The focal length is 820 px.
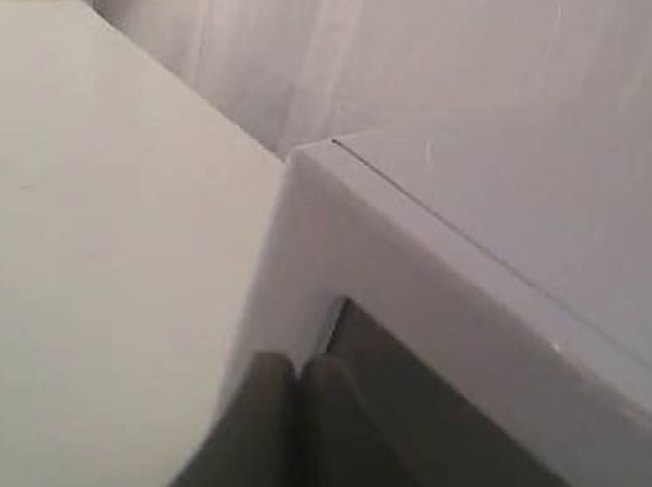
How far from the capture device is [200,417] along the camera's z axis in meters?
0.539

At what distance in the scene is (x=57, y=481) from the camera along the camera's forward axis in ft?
1.555

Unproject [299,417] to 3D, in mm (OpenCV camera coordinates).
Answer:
(-3, 21, 99)

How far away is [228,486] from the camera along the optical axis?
0.082 m

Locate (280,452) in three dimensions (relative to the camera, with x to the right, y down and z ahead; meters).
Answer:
(-0.005, 0.023, 0.091)

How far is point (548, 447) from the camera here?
31.5cm

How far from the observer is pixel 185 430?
52.7 centimetres

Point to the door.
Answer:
[483,486]

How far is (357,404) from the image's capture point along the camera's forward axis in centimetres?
10.2

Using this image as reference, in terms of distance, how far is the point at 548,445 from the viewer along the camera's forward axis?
0.315 meters

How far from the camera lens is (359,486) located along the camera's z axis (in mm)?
84
